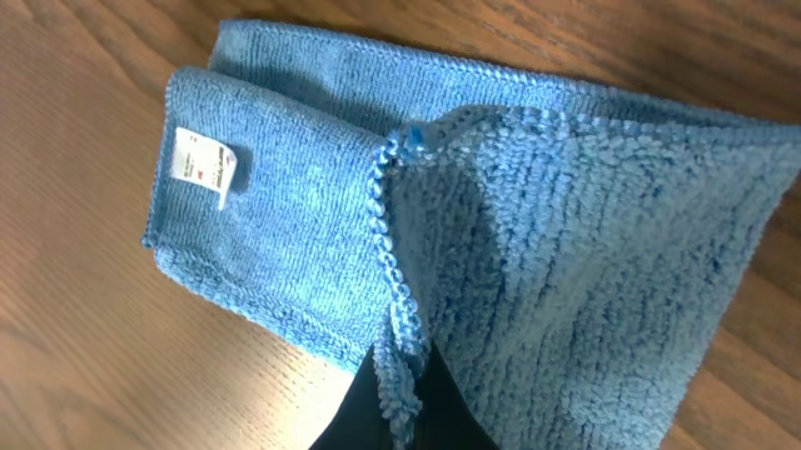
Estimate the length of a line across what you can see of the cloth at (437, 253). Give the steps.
Actual size ~ 20.7 cm
Endpoints: (153, 197), (724, 310)
Size in the image = sqrt((724 - 153)**2 + (310 - 197)**2) = 582 px
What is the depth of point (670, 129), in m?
0.107
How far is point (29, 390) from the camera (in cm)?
26.4
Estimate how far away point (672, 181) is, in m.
0.110
